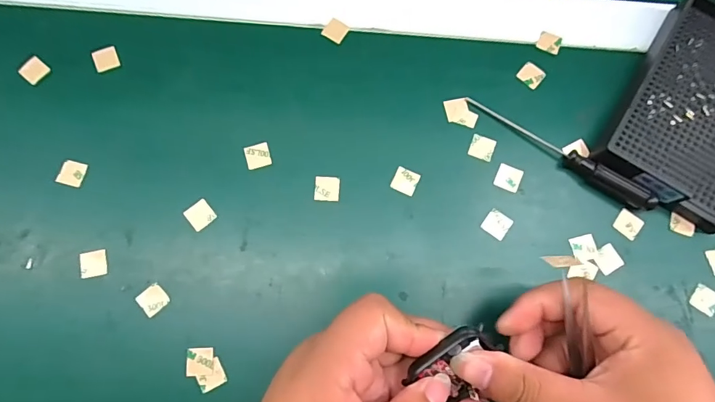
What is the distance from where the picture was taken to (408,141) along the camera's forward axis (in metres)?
0.284

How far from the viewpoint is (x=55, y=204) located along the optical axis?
272 millimetres

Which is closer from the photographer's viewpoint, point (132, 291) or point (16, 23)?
point (132, 291)

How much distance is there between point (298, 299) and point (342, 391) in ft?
0.282

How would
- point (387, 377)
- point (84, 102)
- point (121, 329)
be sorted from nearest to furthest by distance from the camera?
point (387, 377) → point (121, 329) → point (84, 102)

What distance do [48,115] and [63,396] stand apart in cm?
17.8

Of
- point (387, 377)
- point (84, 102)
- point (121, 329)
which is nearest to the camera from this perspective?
point (387, 377)

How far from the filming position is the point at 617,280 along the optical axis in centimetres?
26.4

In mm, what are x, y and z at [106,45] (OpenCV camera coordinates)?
(-171, -106, 297)

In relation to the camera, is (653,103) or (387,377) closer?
(387,377)

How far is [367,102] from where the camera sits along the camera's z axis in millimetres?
290

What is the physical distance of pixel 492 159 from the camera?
0.281 m

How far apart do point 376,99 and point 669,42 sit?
0.653ft

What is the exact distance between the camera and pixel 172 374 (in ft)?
0.815

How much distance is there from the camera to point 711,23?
290 mm

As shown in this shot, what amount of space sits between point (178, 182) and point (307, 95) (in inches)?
3.99

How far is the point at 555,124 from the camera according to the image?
11.34 inches

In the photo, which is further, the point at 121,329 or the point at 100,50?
the point at 100,50

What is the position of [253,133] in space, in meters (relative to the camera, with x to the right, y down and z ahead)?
(-0.069, -0.045, 0.285)

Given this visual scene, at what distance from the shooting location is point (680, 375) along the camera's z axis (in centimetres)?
18.2

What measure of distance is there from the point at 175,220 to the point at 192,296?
48 mm

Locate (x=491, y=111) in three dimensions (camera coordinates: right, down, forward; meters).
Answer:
(0.090, -0.060, 0.289)

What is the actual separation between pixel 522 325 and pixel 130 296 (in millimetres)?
224
